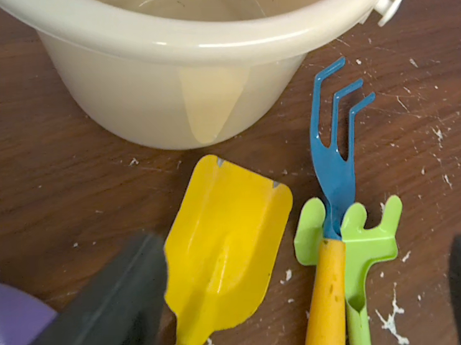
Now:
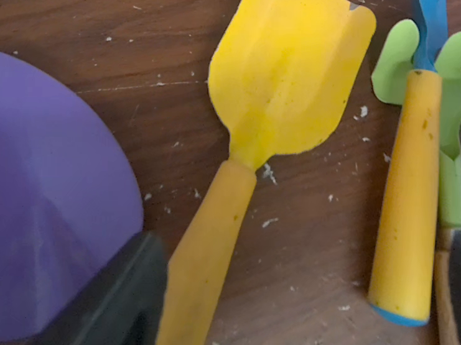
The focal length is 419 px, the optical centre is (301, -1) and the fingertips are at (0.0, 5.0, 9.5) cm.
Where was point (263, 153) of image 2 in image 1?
[205, 332]
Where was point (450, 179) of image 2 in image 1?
[356, 331]
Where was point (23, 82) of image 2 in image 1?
[7, 306]
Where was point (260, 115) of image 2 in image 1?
[202, 294]
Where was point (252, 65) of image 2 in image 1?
[194, 250]
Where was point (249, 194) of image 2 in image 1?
out of view
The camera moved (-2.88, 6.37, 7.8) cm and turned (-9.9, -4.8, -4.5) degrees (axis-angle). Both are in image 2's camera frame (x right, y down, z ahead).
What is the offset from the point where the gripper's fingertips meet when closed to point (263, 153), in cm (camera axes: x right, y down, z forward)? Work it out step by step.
In image 1: (205, 332)
Lens distortion: small, but non-square pixels can throw off triangulation
Estimated depth ≈ 19.2 cm
Right of the camera ≈ -1.7 cm
Down from the camera ≈ 6.6 cm
From the fingertips = (right, down, depth) - fingertips = (-1.7, 6.6, 19.2) - (0.0, 5.0, 9.5) = (-1.7, 1.6, 9.7) cm
Would the fingertips close on that exact spot? no
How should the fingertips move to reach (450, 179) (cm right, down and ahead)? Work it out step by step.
In image 1: (356, 331)
Lens distortion: small
Without the rotation = (356, 331) rotated by (9.9, 4.8, 4.5) degrees = (363, 233)
Disparity in x = 363 - 450 = -87 px
Pixels from centre = 363 - 301 = 62 px
Depth = (focal length · move right - pixels from centre · move ahead) / disparity = (419 · (-2.88) - 62 · 7.8) / (-87) = (-1206.72 - 483.6) / (-87) = -1690.32 / (-87) = 19.4 cm
Right of the camera ≈ 6.9 cm
Down from the camera ≈ 7.8 cm
From the fingertips = (right, down, depth) - fingertips = (6.9, 7.8, 19.4) - (0.0, 5.0, 9.5) = (6.9, 2.8, 9.9) cm
Would the fingertips close on that exact spot? no
